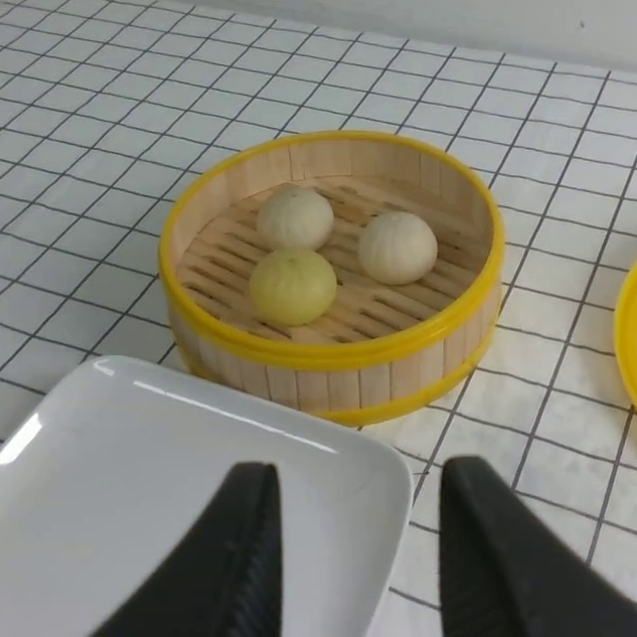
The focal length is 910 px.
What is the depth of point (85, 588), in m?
0.48
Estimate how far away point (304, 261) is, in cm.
58.0
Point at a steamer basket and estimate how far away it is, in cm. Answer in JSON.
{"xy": [361, 366], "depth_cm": 51.6}
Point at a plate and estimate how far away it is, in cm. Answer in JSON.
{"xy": [74, 509], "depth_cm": 51.9}
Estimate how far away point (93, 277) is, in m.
0.68
